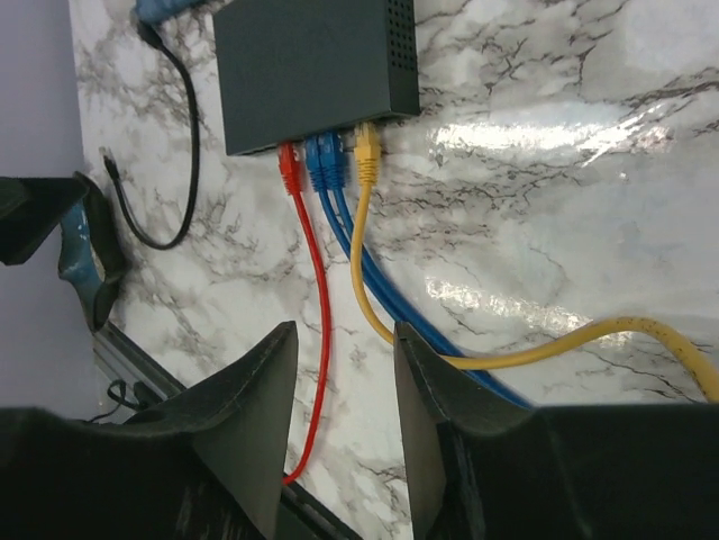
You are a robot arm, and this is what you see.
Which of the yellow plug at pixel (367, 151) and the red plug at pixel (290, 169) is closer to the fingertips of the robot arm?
The yellow plug.
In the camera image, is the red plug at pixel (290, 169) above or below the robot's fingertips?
Above.
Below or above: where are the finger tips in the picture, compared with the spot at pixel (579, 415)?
Above.
